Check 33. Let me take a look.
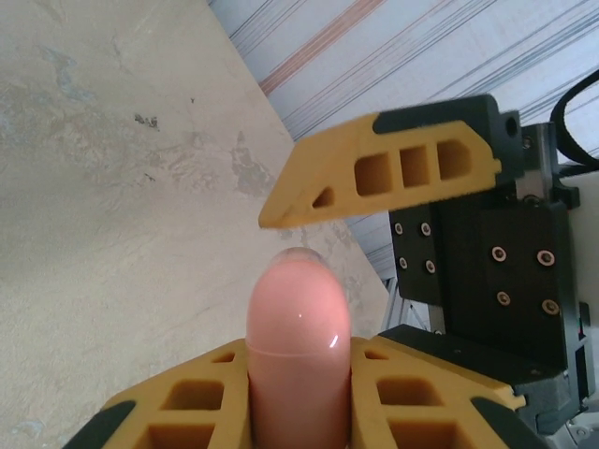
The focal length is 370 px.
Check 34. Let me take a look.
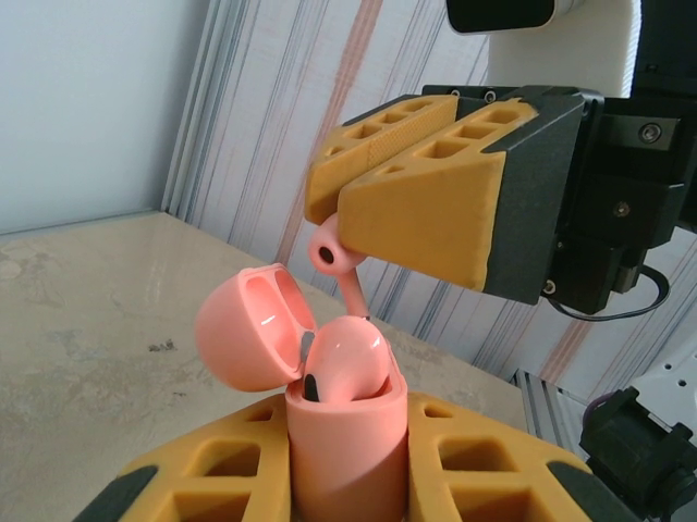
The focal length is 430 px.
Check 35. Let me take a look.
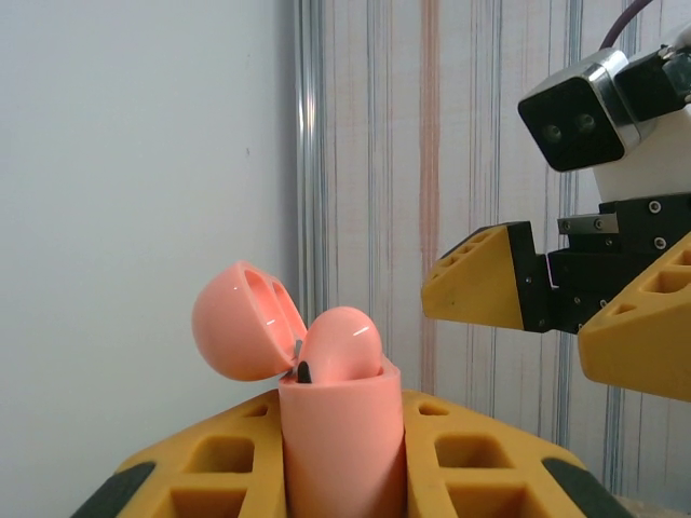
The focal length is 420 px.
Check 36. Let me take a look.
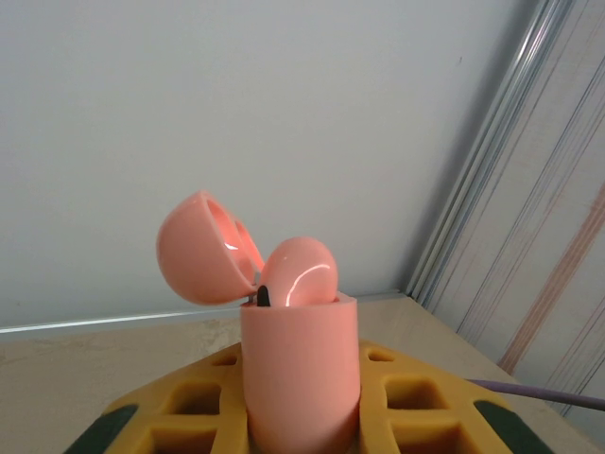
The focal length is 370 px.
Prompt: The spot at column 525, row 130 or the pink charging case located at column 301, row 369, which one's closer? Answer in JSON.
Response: {"answer": "pink charging case located at column 301, row 369"}

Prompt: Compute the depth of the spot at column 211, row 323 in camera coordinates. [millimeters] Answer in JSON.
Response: {"answer_mm": 579}

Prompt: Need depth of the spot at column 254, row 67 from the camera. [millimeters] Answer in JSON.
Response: {"answer_mm": 550}

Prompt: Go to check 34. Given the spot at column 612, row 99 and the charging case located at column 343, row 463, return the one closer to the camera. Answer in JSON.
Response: {"answer": "charging case located at column 343, row 463"}

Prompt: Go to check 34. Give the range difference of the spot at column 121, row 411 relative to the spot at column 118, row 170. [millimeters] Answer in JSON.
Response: {"answer_mm": -419}

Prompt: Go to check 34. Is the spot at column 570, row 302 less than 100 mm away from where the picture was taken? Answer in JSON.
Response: {"answer": false}

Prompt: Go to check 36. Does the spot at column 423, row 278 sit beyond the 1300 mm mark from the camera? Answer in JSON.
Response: {"answer": false}

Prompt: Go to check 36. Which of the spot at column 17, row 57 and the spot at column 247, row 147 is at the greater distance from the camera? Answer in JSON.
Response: {"answer": "spot at column 247, row 147"}

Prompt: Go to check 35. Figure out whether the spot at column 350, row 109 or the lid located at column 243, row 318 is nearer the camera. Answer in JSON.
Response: {"answer": "lid located at column 243, row 318"}

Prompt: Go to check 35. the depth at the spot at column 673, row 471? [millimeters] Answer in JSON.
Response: {"answer_mm": 624}

